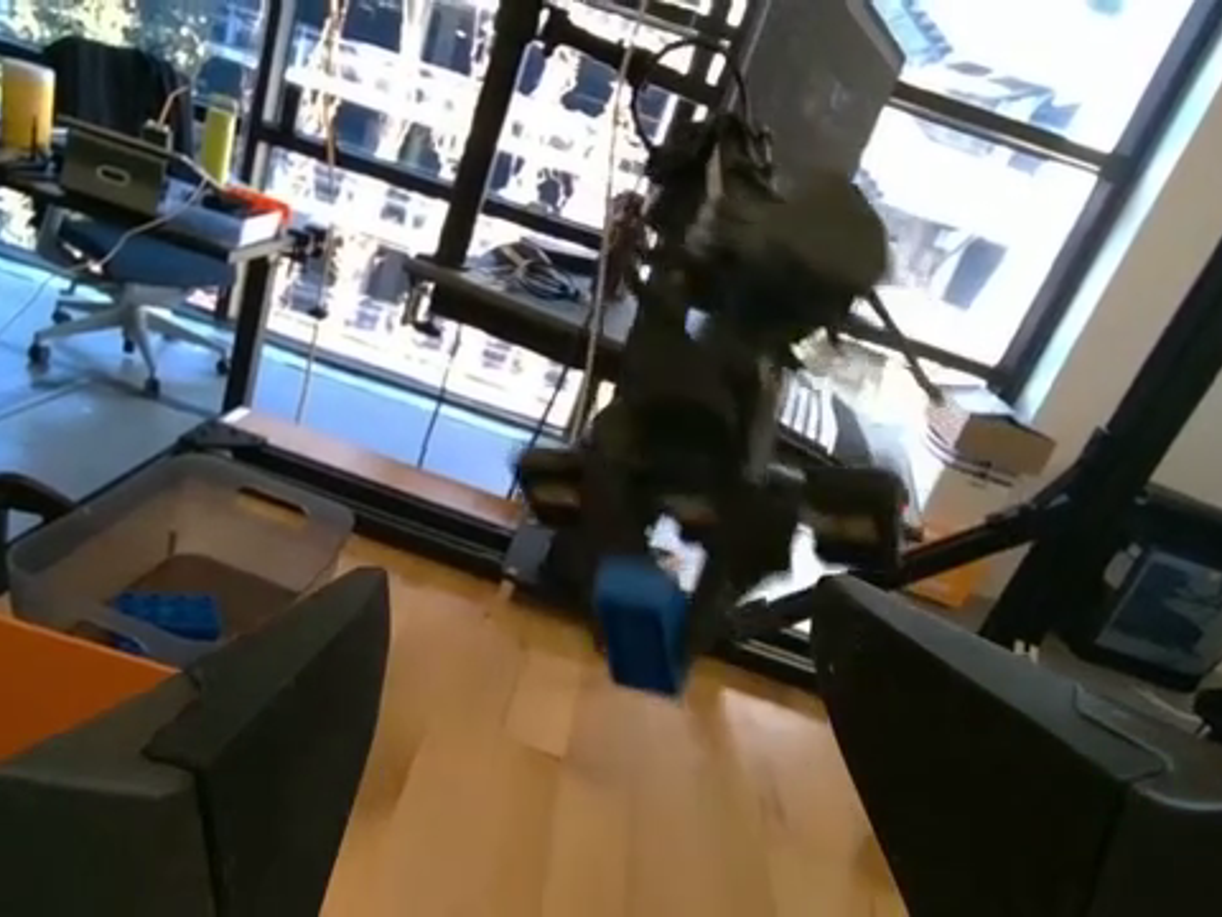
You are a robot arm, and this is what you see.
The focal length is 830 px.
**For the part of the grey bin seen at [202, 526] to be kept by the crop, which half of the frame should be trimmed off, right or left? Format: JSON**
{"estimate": "right"}

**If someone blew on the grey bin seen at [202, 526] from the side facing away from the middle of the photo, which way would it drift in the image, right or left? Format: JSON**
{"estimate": "right"}

